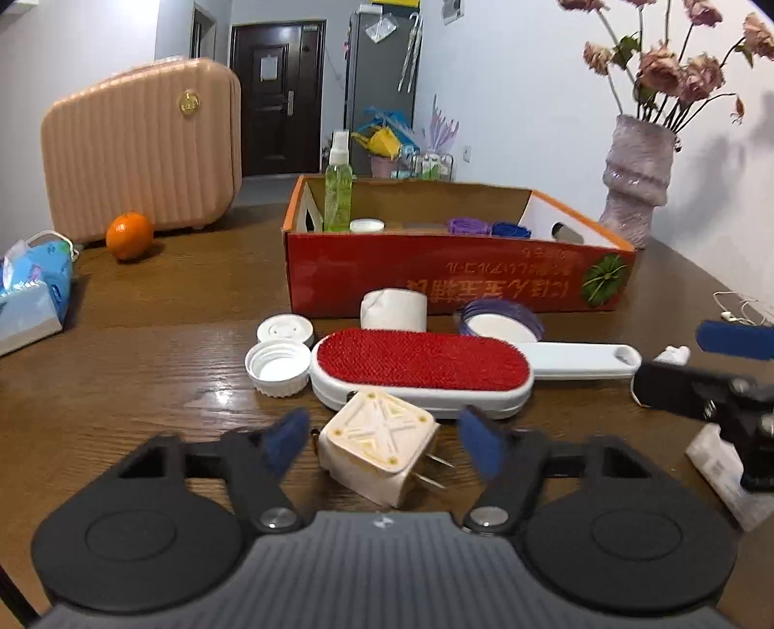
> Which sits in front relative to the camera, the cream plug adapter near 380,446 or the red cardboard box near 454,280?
The cream plug adapter.
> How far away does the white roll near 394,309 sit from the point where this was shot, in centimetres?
22.6 centimetres.
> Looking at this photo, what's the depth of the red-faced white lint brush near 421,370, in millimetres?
194 millimetres.
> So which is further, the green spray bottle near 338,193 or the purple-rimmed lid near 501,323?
The green spray bottle.
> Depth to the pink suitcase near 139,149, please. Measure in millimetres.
343 millimetres.
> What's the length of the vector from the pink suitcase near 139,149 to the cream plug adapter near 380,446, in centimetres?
46.2 centimetres.
